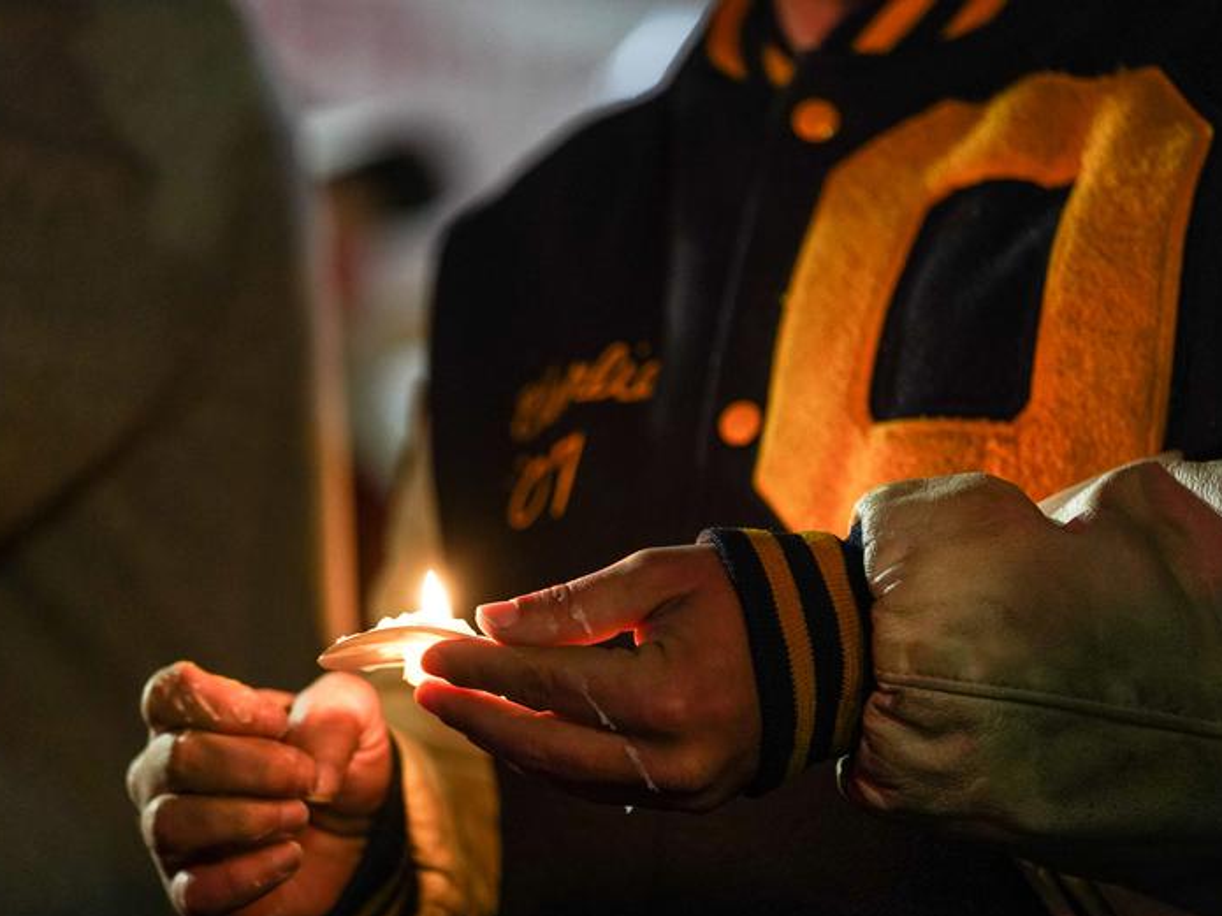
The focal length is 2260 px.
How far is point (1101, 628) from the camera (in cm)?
97.8
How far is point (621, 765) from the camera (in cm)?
96.9
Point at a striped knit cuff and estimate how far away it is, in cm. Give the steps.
Location: (800, 640)
Edges: (790, 535), (811, 763)
Size in pixels = √((811 − 790)² + (763 − 535)²) = 229 px
Actual size ≈ 10.0 cm
Distance from the camera = focal length × actual size ÷ size in pixels = 2260 × 10.0 ÷ 229 = 98.7 cm
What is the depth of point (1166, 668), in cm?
98.4
